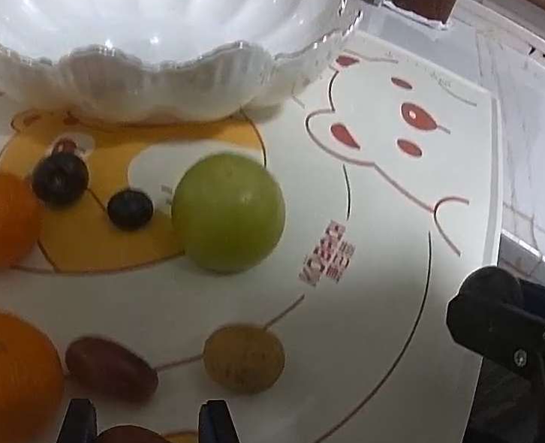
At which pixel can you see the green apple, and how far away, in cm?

(227, 212), 17.7 centimetres

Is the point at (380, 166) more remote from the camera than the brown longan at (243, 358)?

yes

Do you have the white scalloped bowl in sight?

yes

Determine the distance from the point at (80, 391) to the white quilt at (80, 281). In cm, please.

I can't answer that: there isn't a white quilt in the photo.

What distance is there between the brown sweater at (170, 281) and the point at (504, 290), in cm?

I can't find the brown sweater in this picture.

